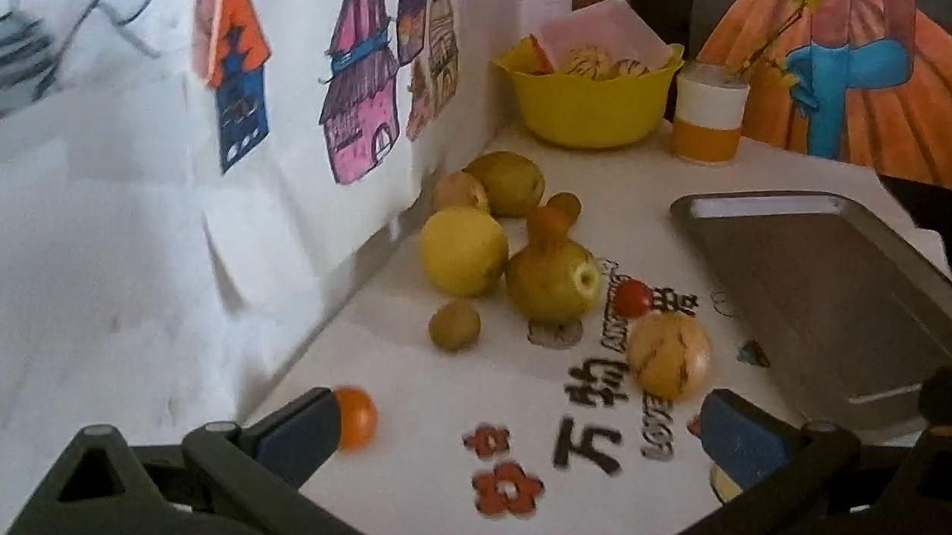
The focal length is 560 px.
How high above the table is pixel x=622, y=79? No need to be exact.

Approximately 9 cm.

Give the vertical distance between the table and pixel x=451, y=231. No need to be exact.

Approximately 4 cm.

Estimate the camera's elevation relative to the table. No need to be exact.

Approximately 20 cm.

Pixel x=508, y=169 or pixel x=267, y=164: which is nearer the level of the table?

Pixel x=508, y=169.

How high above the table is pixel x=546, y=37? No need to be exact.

Approximately 13 cm.

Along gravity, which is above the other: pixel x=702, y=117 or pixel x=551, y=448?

Pixel x=702, y=117.

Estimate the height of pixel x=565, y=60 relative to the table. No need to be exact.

Approximately 11 cm.

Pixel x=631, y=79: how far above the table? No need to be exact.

Approximately 9 cm.

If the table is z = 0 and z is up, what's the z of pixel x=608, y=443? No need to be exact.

Approximately 0 cm.

